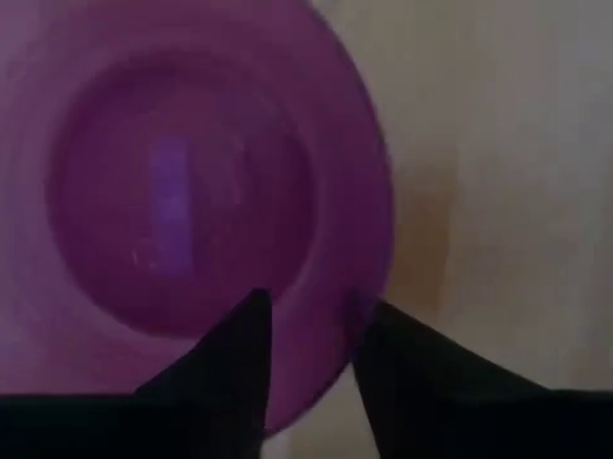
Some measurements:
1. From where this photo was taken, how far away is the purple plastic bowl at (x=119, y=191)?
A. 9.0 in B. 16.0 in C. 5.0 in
C
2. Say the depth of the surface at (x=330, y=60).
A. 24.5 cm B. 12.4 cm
B
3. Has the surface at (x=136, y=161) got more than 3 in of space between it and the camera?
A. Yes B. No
A
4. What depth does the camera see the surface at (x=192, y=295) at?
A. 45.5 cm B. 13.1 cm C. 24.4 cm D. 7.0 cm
B
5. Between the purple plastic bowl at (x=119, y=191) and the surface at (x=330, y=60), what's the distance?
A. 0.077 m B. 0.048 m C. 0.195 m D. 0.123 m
A
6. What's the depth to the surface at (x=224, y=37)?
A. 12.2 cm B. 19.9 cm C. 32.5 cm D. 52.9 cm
A
